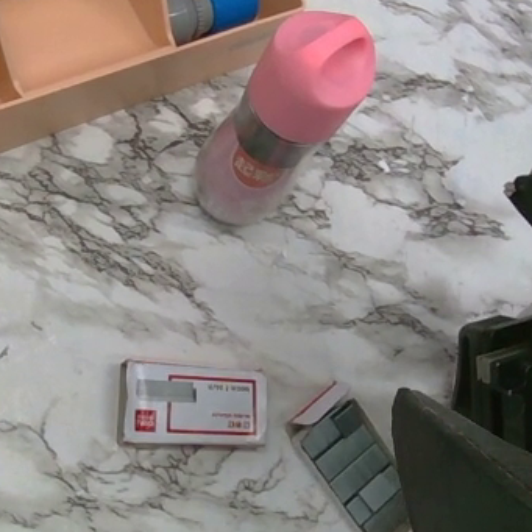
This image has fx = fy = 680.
The camera is separated from the pink-capped bottle by 242 millimetres.
The span of the pink-capped bottle from edge to edge is 37 millimetres.
